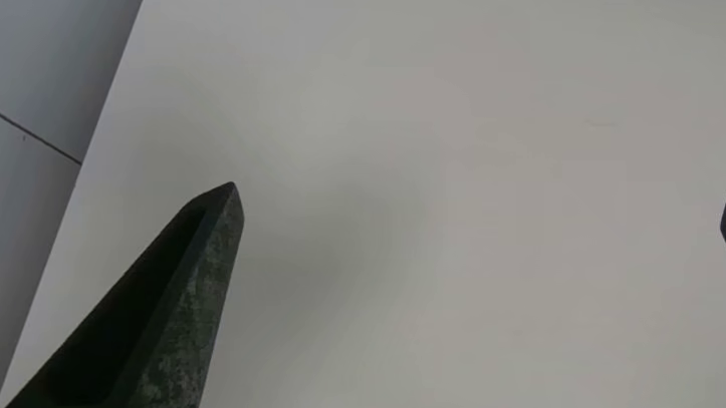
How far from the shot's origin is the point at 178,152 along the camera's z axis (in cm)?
36.9

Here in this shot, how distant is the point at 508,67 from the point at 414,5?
2.63 inches

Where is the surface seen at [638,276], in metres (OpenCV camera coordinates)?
(0.135, 0.036, 0.305)

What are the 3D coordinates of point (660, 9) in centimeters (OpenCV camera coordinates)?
(16.5, -10.8, 34.5)

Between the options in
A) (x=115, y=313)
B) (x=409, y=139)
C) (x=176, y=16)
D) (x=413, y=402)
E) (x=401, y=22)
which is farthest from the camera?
(x=176, y=16)

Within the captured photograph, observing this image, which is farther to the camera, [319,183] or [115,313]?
[319,183]

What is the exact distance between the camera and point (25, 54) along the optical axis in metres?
0.358

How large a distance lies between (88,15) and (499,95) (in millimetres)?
242

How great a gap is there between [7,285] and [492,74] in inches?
11.49

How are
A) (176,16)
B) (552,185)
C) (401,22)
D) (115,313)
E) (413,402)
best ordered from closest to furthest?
(115,313)
(413,402)
(552,185)
(401,22)
(176,16)

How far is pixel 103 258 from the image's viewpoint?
35.8 cm

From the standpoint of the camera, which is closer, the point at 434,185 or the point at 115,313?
the point at 115,313

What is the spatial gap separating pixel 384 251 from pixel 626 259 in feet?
0.397

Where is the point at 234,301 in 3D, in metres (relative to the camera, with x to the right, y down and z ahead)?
(-0.064, 0.050, 0.336)

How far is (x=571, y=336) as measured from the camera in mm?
302

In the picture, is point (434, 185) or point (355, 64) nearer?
point (434, 185)

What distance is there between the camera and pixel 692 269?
0.987 feet

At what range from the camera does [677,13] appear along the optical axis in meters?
0.343

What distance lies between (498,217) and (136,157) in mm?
202

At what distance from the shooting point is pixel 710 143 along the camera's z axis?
0.318 metres

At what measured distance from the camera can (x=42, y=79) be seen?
0.373 meters

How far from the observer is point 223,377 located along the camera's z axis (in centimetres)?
32.5
